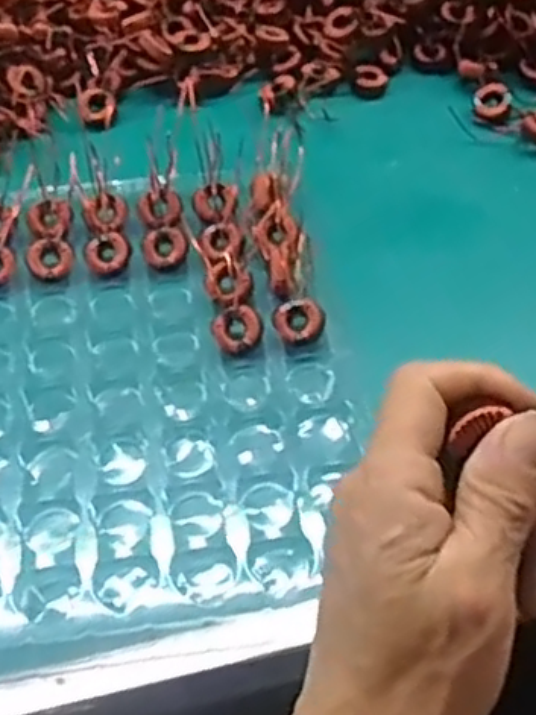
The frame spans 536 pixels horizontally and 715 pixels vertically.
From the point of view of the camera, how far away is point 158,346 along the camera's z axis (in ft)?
1.602

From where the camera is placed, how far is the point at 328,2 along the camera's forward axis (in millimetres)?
645

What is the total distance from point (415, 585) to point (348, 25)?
472mm

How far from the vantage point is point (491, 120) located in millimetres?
610

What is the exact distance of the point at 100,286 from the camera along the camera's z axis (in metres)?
0.508

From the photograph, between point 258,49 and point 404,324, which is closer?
point 404,324

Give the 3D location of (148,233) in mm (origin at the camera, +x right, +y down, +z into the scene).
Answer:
(-71, -74, 524)

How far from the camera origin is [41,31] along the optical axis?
0.604 meters

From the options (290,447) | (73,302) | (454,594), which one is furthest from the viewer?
(73,302)

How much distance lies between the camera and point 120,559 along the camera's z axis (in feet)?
1.339

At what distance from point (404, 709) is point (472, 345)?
0.330 m

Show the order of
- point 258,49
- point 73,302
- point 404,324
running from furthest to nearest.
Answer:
point 258,49, point 404,324, point 73,302

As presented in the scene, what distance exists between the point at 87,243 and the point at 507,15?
33.9cm

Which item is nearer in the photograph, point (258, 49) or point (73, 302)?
point (73, 302)

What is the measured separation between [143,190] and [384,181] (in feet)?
0.532

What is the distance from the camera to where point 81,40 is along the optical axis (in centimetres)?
61.1

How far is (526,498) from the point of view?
0.271 m

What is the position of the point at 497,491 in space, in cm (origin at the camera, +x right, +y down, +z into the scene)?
(6.7, 3.8, 27.1)

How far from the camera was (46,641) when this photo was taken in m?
0.375

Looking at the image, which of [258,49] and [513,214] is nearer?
[513,214]

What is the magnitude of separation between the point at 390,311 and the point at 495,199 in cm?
10.1

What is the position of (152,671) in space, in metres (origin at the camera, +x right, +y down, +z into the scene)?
(-0.049, 0.131, 0.385)

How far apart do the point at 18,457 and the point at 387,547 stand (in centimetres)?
22.8
